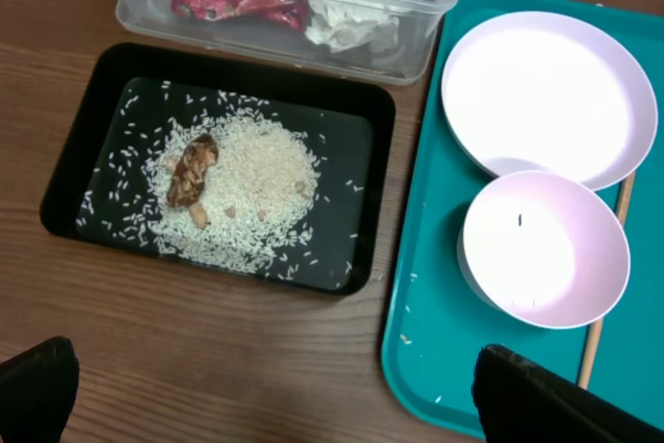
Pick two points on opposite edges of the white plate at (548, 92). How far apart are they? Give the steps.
Actual span ≈ 18.6 cm
Edge pixels: (441, 81), (657, 113)
Apparent span = sqrt((657 - 441)^2 + (113 - 81)^2) = 218 px
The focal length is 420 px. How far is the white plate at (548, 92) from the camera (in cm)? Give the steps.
Depth = focal length * actual span / apparent span = 420 * 18.6 / 218 = 35.8 cm
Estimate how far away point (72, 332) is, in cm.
34.4
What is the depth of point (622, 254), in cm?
30.5
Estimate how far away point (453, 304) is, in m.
0.34
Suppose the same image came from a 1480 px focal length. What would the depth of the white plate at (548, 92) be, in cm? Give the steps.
Depth = focal length * actual span / apparent span = 1480 * 18.6 / 218 = 126.3 cm
